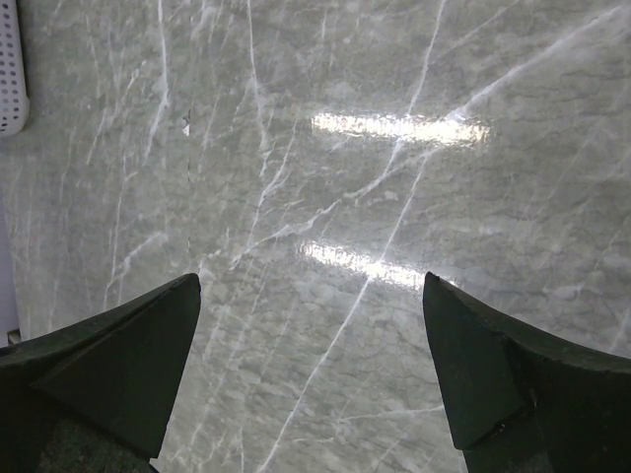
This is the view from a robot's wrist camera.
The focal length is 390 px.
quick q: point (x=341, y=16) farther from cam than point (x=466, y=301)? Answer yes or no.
Yes

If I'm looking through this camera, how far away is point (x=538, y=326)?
Approximately 20.2cm

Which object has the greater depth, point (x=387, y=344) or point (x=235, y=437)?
Point (x=235, y=437)

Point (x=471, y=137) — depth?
Approximately 20.6cm

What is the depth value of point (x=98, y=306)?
Approximately 50.0cm

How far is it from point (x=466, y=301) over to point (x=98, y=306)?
Approximately 51.7cm

